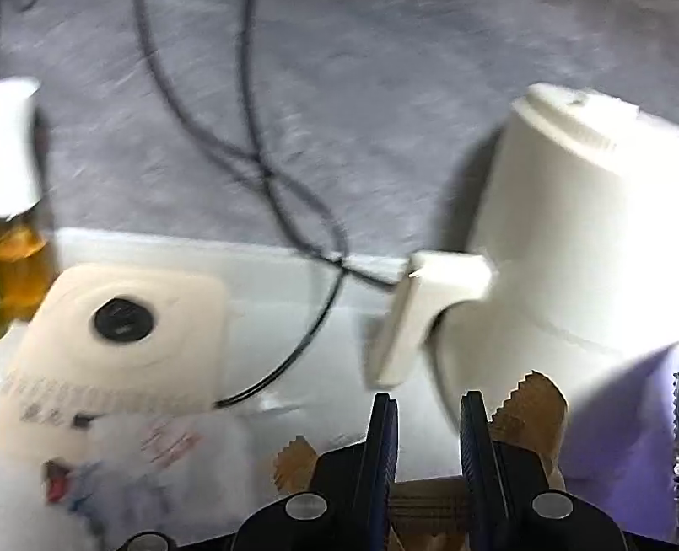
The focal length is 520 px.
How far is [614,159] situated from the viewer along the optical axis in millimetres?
243

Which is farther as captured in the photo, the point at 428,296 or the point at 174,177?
the point at 174,177

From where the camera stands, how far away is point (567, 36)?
39.4 centimetres

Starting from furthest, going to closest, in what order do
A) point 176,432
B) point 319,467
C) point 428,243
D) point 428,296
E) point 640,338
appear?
point 428,243 → point 428,296 → point 176,432 → point 640,338 → point 319,467

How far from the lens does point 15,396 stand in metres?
0.318

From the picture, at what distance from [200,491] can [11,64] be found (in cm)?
39.4

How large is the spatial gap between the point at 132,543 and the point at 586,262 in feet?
0.879

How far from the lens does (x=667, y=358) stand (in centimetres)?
23.3

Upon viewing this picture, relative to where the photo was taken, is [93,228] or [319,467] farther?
[93,228]

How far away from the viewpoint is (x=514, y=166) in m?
0.331

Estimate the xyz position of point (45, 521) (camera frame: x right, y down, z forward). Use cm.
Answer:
(-19.8, 15.5, 27.1)

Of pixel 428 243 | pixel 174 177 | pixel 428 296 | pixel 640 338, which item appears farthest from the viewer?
pixel 428 243

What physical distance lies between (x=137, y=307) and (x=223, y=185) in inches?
5.26

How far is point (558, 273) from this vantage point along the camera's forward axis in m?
0.283

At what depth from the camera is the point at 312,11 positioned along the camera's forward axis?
0.379 metres

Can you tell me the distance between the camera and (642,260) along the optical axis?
0.251m

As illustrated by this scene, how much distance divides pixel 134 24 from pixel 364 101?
211 mm

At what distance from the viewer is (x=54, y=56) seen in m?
0.377

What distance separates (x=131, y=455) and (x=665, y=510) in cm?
29.5

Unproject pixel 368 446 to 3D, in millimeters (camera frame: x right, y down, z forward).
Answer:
(5, 33, 97)

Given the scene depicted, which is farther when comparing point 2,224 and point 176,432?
point 2,224

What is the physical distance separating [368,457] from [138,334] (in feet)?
1.132

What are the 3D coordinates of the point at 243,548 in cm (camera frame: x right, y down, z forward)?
(-1.6, 4.0, 6.9)
